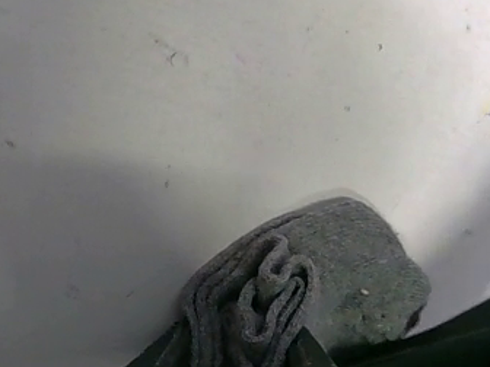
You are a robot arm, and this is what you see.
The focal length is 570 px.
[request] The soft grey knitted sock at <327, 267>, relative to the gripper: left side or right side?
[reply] right
